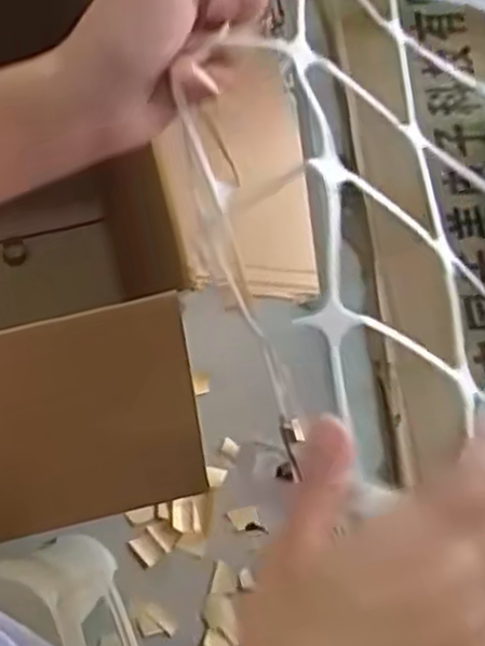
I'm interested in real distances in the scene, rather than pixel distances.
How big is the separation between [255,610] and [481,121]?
34.7 cm

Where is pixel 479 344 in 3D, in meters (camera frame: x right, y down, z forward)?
(0.128, 0.013, 0.453)

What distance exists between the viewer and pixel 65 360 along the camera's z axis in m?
0.59

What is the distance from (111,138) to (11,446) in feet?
1.02

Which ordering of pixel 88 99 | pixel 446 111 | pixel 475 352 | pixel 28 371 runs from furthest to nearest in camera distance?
pixel 28 371 > pixel 446 111 > pixel 475 352 > pixel 88 99

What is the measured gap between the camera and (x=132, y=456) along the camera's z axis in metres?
0.61

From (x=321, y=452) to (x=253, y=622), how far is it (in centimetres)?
7.2

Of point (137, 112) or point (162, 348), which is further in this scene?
point (162, 348)

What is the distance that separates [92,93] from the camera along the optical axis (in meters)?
0.34

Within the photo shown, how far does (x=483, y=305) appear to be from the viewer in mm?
463

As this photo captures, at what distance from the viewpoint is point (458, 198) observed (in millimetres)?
483

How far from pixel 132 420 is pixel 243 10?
33.5cm

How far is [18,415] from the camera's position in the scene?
1.910 ft

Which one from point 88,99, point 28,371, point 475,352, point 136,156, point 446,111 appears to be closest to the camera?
point 88,99

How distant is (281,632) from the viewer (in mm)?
280

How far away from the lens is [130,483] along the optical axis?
62.6 cm

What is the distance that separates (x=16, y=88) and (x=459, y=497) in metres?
0.26

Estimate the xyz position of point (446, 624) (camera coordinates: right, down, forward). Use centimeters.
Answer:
(7.3, 11.1, 29.1)

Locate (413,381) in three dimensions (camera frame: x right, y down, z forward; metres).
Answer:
(0.104, 0.038, 0.506)

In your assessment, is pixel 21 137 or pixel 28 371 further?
pixel 28 371

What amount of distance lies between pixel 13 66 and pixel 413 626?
28.9 centimetres

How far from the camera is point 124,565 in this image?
97.8 cm

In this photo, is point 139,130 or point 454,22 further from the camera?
point 454,22
